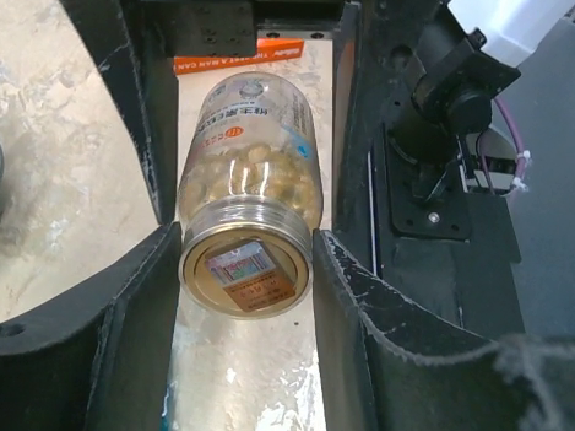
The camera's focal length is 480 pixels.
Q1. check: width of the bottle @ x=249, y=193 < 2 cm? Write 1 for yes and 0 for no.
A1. 0

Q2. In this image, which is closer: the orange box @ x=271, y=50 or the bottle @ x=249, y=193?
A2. the bottle

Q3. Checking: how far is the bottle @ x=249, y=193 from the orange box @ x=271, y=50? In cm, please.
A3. about 39.5 cm

